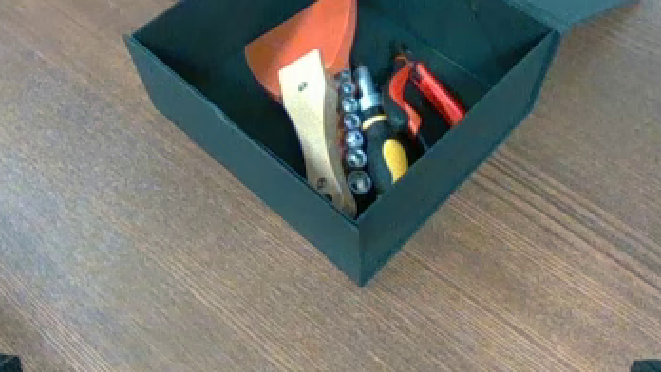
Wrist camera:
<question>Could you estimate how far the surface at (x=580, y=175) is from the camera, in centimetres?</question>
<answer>Looks like 41.2 centimetres.</answer>
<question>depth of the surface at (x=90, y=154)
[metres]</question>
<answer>Approximately 0.435 metres.</answer>
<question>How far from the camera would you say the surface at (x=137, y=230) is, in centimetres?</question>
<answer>The camera is 40.4 centimetres from the surface at (x=137, y=230).</answer>
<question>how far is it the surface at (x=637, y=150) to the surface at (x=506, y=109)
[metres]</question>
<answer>Around 0.105 metres.</answer>
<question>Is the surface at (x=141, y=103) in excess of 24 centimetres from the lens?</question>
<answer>Yes.</answer>
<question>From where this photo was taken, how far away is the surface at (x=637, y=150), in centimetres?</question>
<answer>The depth is 42.0 centimetres.</answer>
